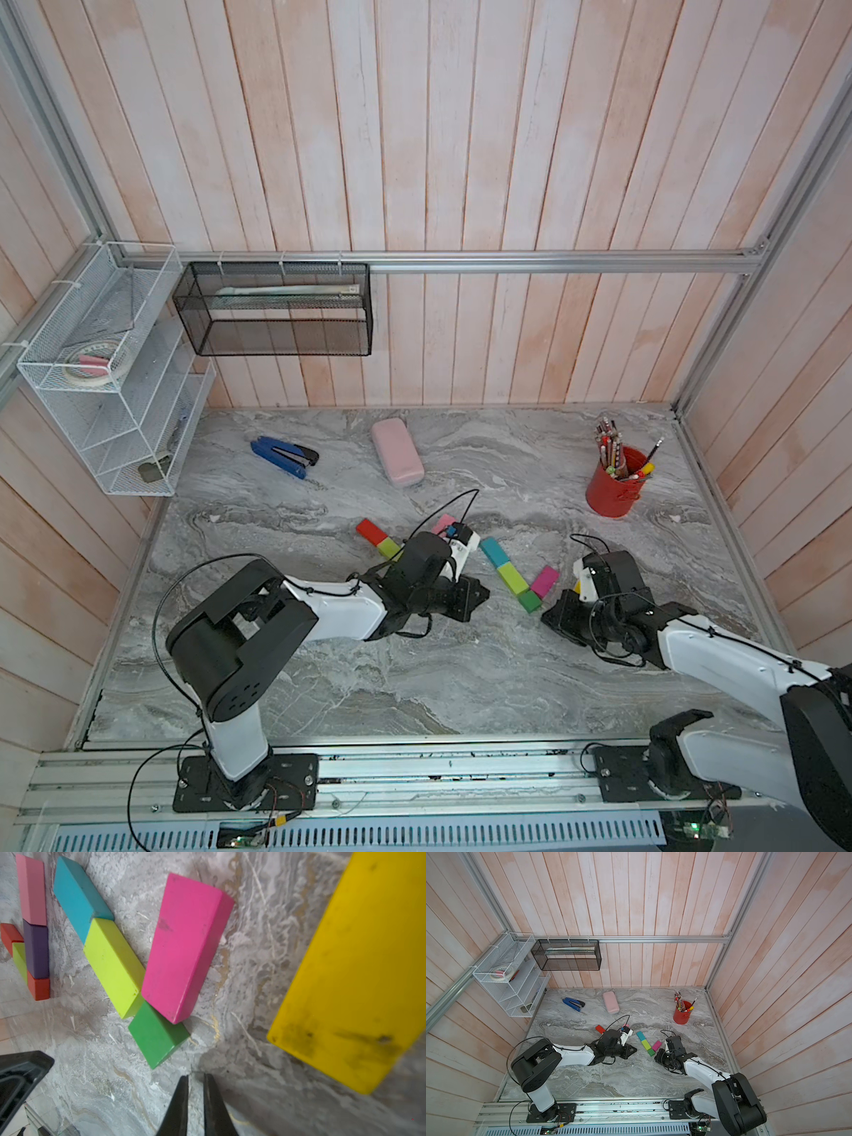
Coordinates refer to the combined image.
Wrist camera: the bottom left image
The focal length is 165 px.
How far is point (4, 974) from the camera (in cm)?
38.5
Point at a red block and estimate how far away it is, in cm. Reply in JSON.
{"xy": [10, 936], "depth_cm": 24.5}
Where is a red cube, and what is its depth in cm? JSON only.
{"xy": [38, 988], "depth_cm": 21.4}
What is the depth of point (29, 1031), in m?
0.332
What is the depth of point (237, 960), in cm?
7.7
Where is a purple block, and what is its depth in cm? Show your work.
Location: (36, 950)
Edge pixels: (35, 924), (38, 979)
Apparent size = sqrt((38 - 35)^2 + (979 - 924)^2) = 55 px
Physical size: about 6.2 cm
Distance = focal length * physical size / apparent size = 165 * 6.2 / 55 = 18.6 cm
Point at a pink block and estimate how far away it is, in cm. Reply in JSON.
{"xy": [32, 889], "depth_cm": 17.2}
